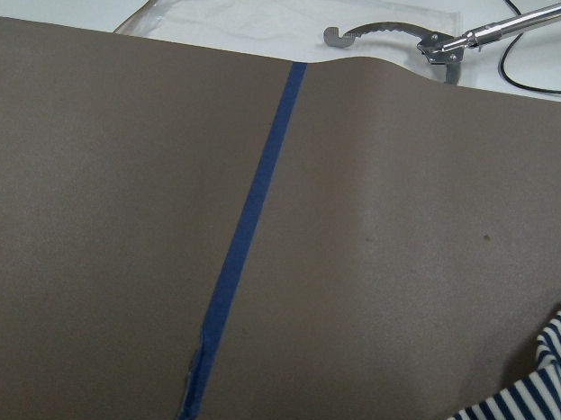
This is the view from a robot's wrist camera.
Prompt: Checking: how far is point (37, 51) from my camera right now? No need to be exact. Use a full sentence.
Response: Point (37, 51) sits 30 centimetres from the camera.

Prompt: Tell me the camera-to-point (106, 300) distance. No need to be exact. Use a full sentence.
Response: From the lens, point (106, 300) is about 20 centimetres away.

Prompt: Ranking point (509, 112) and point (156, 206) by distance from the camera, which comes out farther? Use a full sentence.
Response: From the camera's viewpoint, the farther of point (509, 112) and point (156, 206) is point (509, 112).

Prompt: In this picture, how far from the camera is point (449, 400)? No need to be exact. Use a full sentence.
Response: The z-distance from the camera to point (449, 400) is 17 centimetres.

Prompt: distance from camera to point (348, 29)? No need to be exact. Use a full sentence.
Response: The camera is separated from point (348, 29) by 49 centimetres.

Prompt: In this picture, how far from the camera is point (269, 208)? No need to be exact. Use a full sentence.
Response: Point (269, 208) is at a depth of 23 centimetres.

